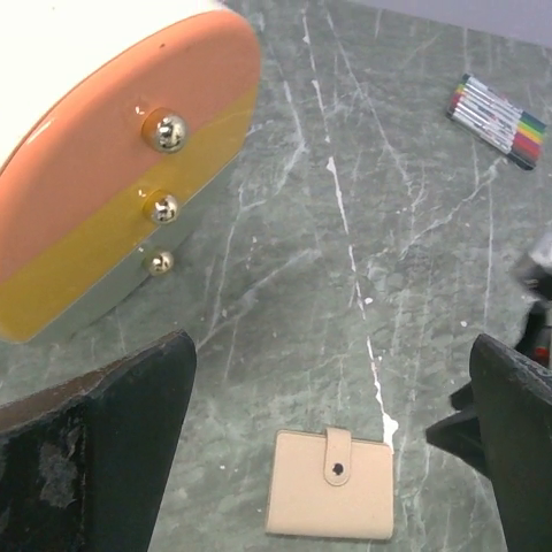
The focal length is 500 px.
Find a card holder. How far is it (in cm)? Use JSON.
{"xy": [329, 500], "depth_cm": 40.0}
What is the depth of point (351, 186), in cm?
56.0
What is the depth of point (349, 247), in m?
0.53
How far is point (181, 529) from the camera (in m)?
0.37
